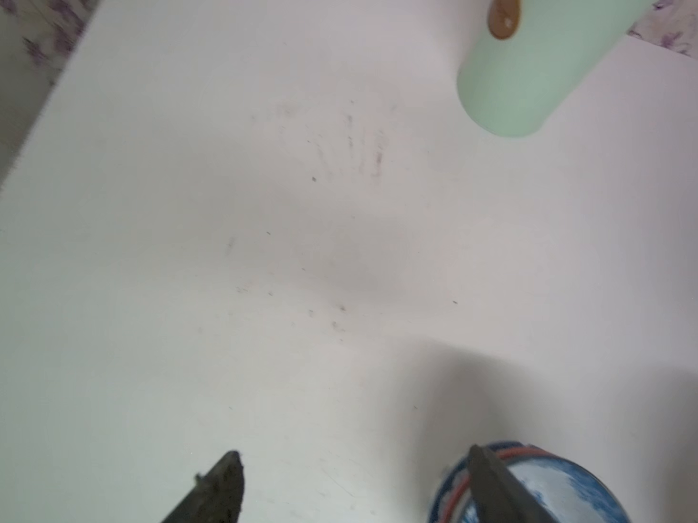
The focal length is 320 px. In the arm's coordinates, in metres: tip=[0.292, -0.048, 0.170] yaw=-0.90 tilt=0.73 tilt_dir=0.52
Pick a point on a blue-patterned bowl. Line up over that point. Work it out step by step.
Blue-patterned bowl: pixel (565, 487)
Where the gripper would land: (332, 405)
Gap right in the picture ≈ 0.136 m
Gap up in the picture ≈ -0.039 m
Picture right, in the arm's axes = (cos(yaw), sin(yaw)) = (cos(-0.90), sin(-0.90)) = (0.622, -0.783)
Picture up, in the arm's axes = (-sin(yaw), cos(yaw)) = (0.783, 0.622)
Move = gap right × picture right + gap up × picture up = 0.136 × (0.622, -0.783) + (-0.039) × (0.783, 0.622) = (0.054, -0.131) m
Goal = tip + move = (0.292, -0.048) + (0.054, -0.131) = (0.346, -0.179) m
Distance to move = √(0.054² + (-0.131)²) = 0.142 m
Already lined up (within 0.02 m)? 0.142 ≥ 0.02, so no
